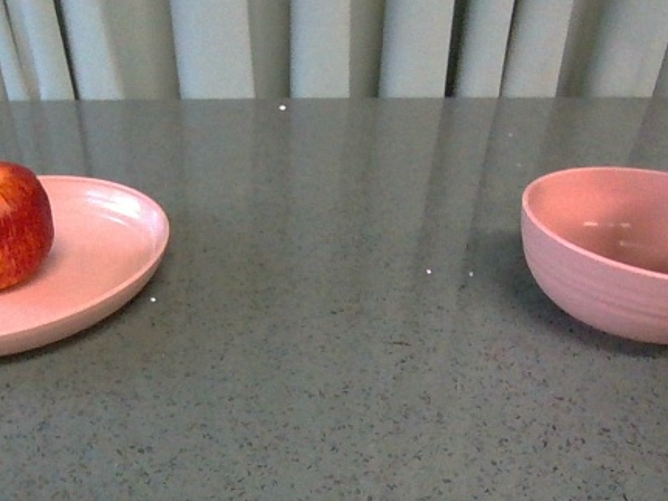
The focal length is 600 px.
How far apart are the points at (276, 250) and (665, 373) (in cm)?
22.7
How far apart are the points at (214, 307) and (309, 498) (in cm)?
14.0
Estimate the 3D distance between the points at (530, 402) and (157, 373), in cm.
17.8
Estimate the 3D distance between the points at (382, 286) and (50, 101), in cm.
49.5
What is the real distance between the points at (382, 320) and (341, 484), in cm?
11.9
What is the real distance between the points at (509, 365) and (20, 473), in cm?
23.3
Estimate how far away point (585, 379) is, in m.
0.294
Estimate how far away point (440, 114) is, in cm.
68.9
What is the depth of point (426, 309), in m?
0.343
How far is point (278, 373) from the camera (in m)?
0.299
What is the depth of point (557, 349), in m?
0.312
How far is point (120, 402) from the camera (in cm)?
28.1
